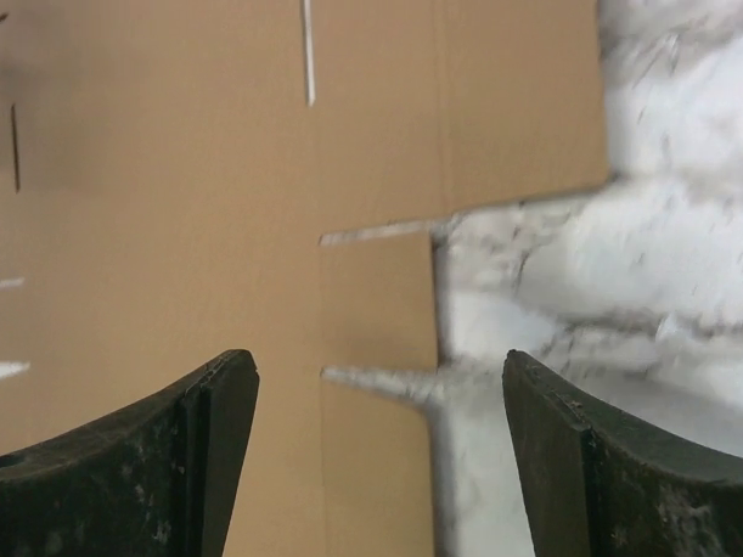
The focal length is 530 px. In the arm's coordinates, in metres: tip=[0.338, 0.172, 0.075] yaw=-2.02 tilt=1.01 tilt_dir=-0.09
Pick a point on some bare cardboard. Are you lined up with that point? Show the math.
Bare cardboard: at (168, 136)
Where the gripper would land, going straight down: (462, 349)
Gap right in the picture ≈ -0.168 m
Gap up in the picture ≈ 0.112 m
Picture right, in the arm's axes = (cos(yaw), sin(yaw)) = (cos(-2.02), sin(-2.02)) = (-0.434, -0.901)
Picture up, in the arm's axes = (-sin(yaw), cos(yaw)) = (0.901, -0.434)
Move = gap right * picture right + gap up * picture up = -0.168 * (-0.434, -0.901) + 0.112 * (0.901, -0.434) = (0.174, 0.103) m
New position = tip + move = (0.338, 0.172) + (0.174, 0.103) = (0.512, 0.275) m
Length of the move = sqrt(0.174^2 + 0.103^2) = 0.202 m
Lined up (within 0.02 m)? 0.202 >= 0.02, so no
